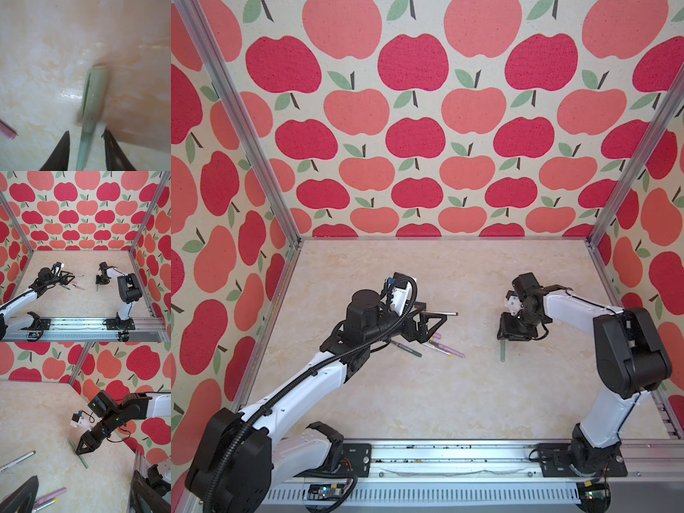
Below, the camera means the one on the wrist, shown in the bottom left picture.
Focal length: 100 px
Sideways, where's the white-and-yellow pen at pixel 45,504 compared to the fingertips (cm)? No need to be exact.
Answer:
left: 9 centimetres
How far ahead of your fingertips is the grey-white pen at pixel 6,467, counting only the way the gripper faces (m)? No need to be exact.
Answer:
0.11 metres
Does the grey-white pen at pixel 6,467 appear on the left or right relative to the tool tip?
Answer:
left
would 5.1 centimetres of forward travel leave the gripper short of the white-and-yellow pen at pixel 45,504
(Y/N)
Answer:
Y
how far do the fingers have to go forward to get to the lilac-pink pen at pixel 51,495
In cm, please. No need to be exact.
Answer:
9 centimetres
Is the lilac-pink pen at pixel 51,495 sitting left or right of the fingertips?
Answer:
left
